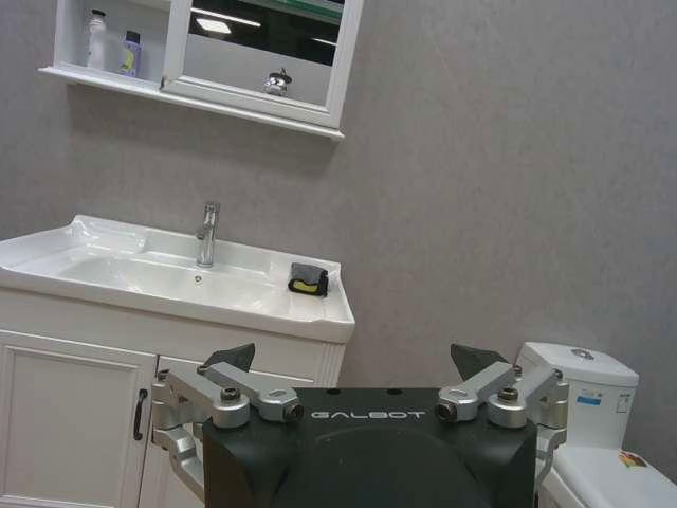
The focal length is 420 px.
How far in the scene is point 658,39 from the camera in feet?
3.808

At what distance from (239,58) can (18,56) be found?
1.972ft

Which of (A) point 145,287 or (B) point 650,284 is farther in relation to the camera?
(B) point 650,284

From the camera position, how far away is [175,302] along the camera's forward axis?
2.633 ft

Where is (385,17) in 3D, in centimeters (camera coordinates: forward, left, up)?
(112.3, -14.5, 66.2)

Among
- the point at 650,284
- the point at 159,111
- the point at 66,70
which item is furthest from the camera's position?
the point at 650,284

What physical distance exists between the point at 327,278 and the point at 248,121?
49.7 cm

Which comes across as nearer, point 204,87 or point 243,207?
point 204,87

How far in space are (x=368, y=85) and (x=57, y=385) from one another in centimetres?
104.8

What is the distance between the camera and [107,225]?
3.834 ft

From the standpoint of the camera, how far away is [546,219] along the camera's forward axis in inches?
48.82

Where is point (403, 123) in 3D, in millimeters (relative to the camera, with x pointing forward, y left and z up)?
(1173, -202, 384)

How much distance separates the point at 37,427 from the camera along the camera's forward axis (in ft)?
2.787

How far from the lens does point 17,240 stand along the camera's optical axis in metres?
0.906

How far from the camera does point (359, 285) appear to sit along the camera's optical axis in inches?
50.35

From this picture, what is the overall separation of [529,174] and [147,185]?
3.664 feet

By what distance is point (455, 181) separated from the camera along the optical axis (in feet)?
3.963

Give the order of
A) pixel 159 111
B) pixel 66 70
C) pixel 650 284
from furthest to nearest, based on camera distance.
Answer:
pixel 650 284
pixel 159 111
pixel 66 70

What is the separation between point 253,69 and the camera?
3.512ft

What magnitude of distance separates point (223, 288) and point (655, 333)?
4.543 ft

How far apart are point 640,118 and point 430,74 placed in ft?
2.115

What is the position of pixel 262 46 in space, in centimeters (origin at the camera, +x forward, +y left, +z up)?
(105.9, 18.2, 54.8)

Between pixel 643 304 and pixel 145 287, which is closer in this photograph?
pixel 145 287
